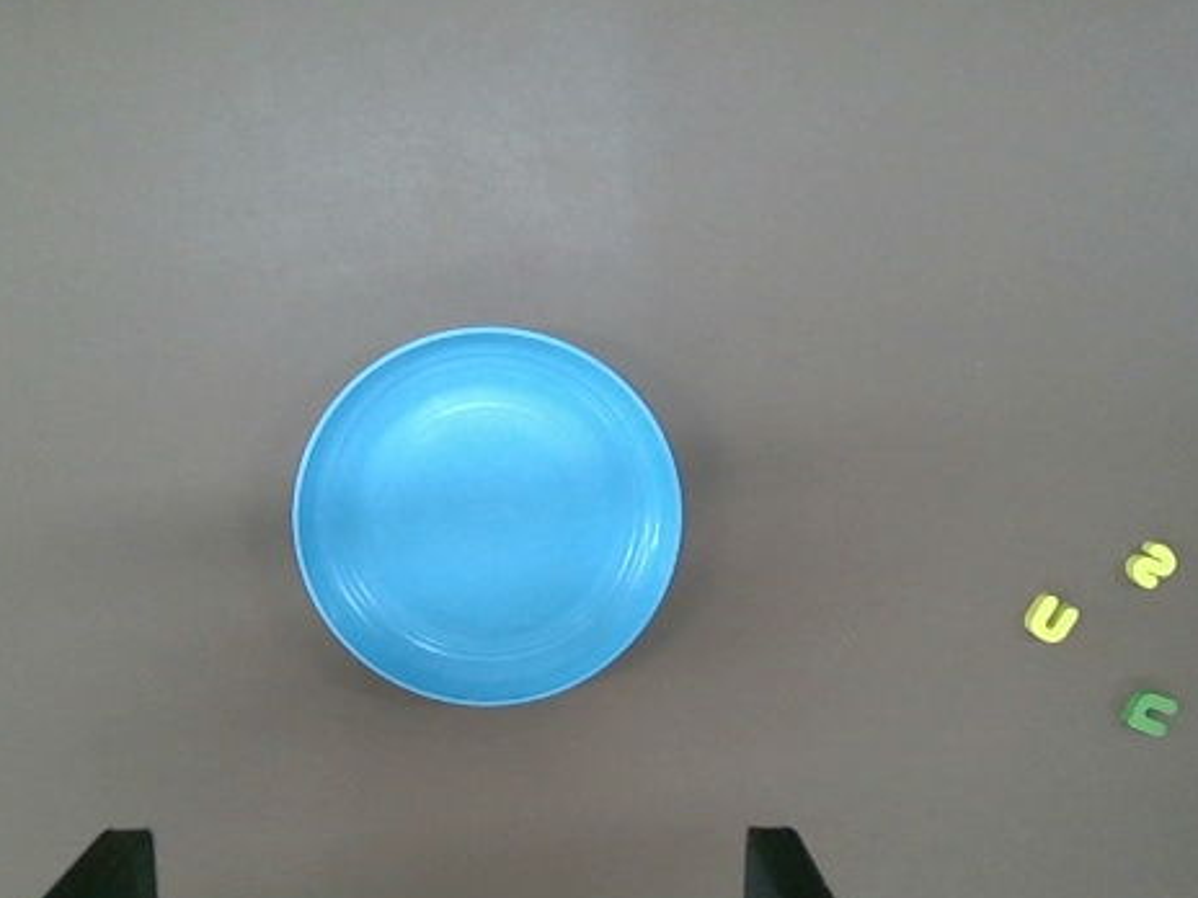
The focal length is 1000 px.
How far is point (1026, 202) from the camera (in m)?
0.522
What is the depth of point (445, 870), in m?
0.569
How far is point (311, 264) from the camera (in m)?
0.510
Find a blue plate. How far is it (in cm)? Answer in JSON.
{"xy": [489, 488], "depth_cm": 52.6}
